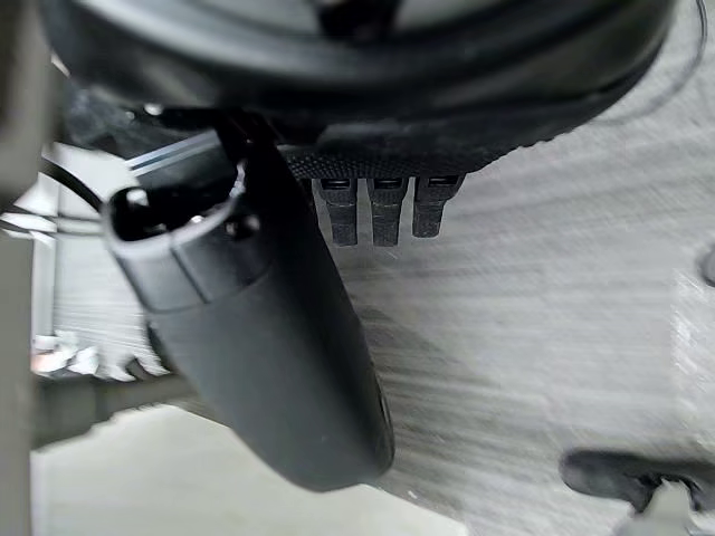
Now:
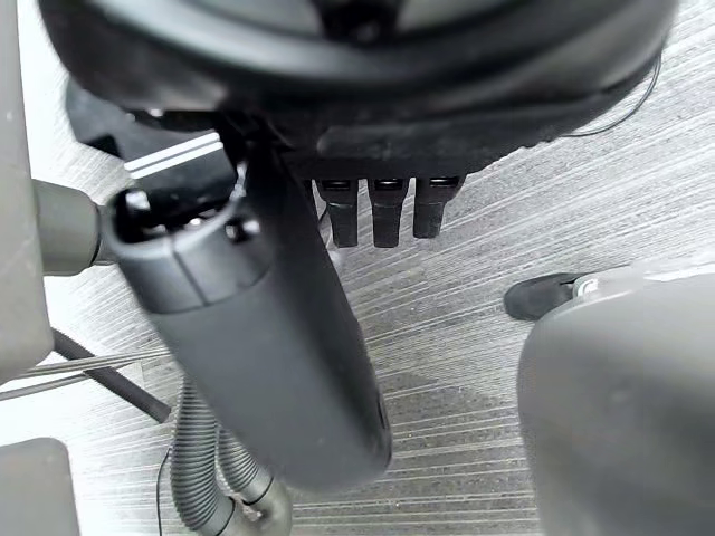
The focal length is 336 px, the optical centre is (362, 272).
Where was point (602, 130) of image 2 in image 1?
[616, 118]
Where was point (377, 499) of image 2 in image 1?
hidden
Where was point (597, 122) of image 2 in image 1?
[614, 108]
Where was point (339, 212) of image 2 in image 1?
on the gripper
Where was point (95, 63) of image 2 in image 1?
on the gripper
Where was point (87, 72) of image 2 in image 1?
on the gripper
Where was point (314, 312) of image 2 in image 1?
on the gripper
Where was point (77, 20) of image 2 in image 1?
on the gripper
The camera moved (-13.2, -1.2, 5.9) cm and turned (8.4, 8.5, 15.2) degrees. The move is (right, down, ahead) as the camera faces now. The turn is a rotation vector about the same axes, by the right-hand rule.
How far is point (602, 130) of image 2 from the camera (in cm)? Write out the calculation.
Match in image 1: (616, 118)
Lens distortion: small
Corrected for the turn = (616, 118) rotated by (-8.4, -8.5, -15.2) degrees = (498, 138)
Parallax in x = 498 - 602 = -104 px
Pixels from centre = 498 - 362 = 136 px
Depth = (focal length * move right - pixels from centre * move ahead) / parallax = (336 * (-13.2) - 136 * 5.9) / (-104) = (-4435.2 - 802.4) / (-104) = -5237.6 / (-104) = 50.4 cm
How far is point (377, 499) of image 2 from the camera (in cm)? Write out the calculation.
Match in image 1: hidden, so can't triangulate
Estimated depth ≈ 67.5 cm
